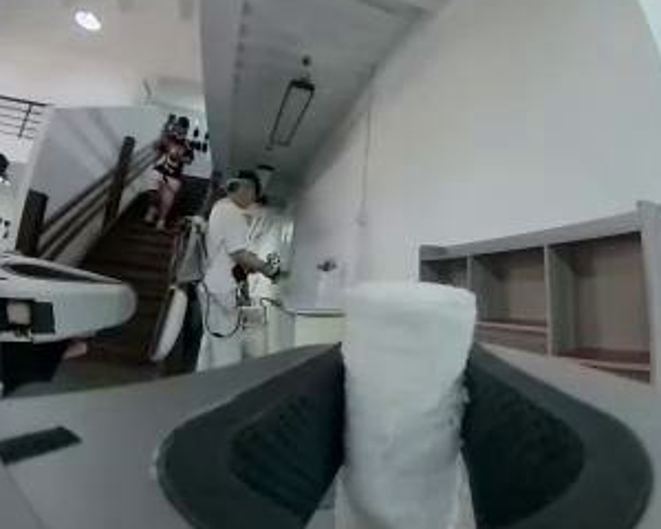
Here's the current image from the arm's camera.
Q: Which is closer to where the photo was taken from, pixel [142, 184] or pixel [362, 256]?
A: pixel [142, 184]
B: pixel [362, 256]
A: B
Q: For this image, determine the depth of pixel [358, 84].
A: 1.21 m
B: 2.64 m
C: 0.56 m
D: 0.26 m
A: B
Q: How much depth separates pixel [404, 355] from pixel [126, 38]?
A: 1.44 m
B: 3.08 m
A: B
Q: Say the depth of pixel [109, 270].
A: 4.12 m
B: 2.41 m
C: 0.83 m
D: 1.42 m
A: A
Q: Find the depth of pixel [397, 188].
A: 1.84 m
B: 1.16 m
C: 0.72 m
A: A
